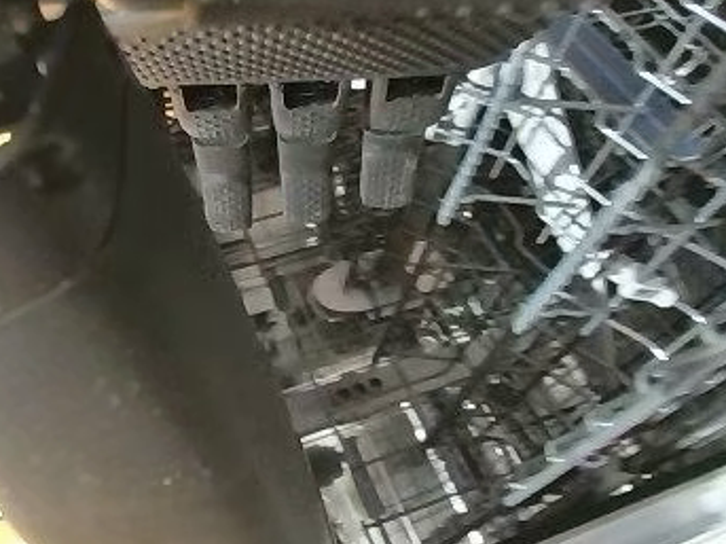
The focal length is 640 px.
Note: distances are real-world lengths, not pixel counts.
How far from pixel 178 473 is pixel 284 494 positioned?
0.018m

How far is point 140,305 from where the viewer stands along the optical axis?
53 mm

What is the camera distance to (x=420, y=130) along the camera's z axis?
0.144m

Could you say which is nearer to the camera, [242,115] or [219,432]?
[219,432]

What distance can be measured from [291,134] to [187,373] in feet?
0.323

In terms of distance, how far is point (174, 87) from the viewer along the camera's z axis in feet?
0.347

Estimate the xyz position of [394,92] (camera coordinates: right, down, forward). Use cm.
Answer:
(0.5, -3.4, 13.0)

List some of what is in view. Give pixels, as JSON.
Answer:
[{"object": "basket tines", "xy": [589, 233]}]

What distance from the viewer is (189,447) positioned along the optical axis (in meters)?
0.061

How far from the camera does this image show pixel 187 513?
6.4 centimetres

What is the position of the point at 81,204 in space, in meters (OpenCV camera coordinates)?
(-0.021, -0.005, 0.047)

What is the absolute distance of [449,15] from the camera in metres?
0.071

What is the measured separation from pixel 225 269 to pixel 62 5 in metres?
0.029

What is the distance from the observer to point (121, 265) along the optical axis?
0.166ft

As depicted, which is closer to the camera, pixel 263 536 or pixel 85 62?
pixel 85 62

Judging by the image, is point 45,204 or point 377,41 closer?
point 45,204

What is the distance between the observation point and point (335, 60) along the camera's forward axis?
9.2 centimetres
